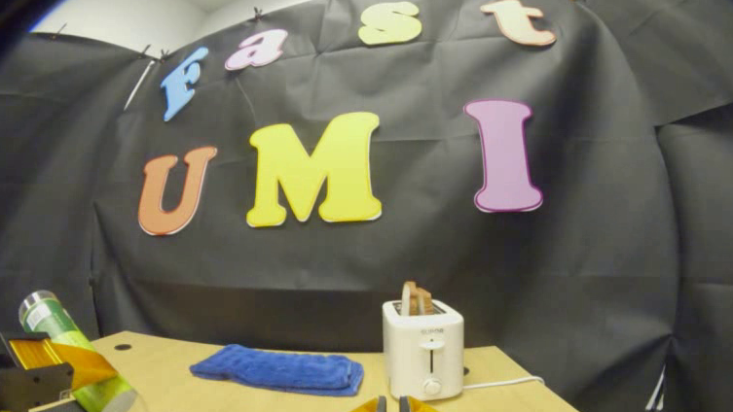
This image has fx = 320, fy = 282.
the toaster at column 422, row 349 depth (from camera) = 41.3 centimeters
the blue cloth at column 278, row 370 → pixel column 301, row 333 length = 17.2 centimeters
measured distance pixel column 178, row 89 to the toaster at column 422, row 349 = 127.4 centimeters
